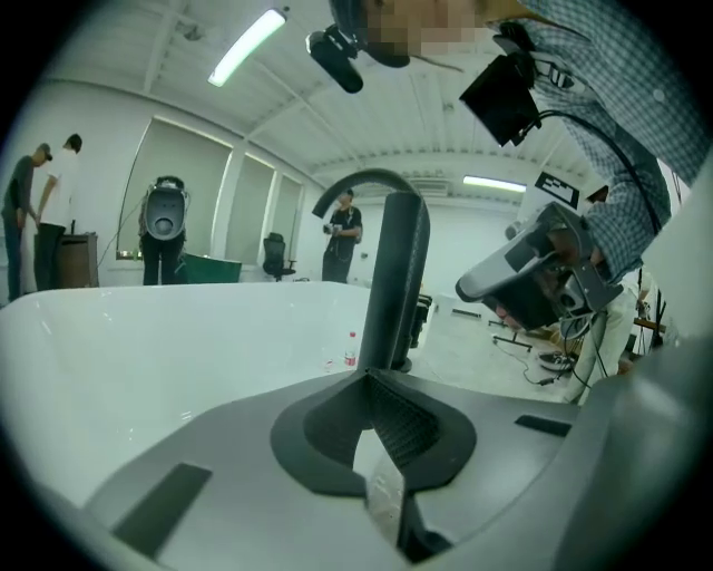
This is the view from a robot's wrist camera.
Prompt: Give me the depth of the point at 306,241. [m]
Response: 4.01m

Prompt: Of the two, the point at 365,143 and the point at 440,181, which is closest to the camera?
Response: The point at 365,143

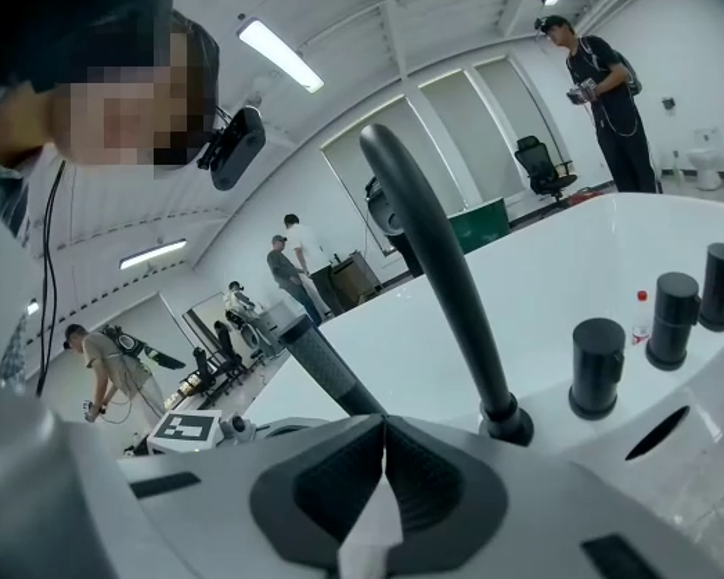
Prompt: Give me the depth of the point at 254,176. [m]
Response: 3.18m

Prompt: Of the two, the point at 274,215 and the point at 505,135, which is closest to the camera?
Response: The point at 505,135

